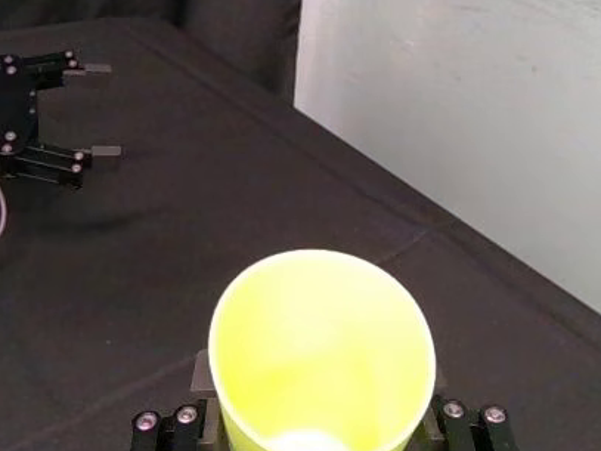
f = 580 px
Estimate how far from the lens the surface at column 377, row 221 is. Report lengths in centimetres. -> About 49.2 cm.
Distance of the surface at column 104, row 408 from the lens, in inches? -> Looks like 12.8 in.
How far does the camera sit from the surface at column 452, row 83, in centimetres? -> I'd estimate 78.8 cm.
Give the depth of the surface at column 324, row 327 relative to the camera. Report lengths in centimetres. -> Approximately 18.2 cm.
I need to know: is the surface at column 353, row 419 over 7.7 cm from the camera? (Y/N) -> Y.
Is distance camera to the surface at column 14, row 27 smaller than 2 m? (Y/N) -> Y.
